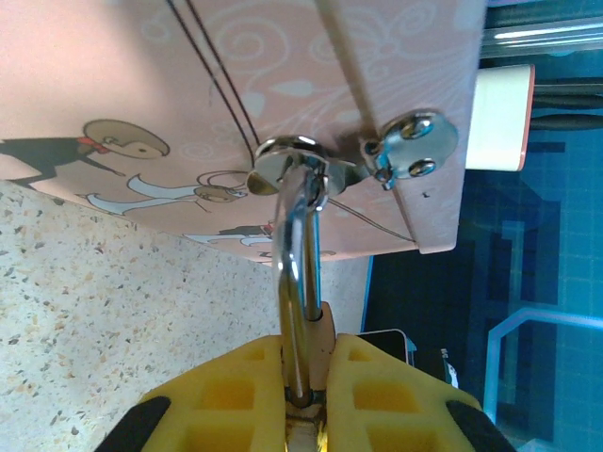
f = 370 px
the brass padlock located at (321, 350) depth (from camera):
81 mm
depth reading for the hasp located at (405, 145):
67 mm
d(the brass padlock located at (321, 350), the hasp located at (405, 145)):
47 mm
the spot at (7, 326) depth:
113 mm
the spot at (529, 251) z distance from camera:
609 mm
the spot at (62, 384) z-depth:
131 mm
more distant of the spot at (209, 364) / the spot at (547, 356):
The spot at (547, 356)
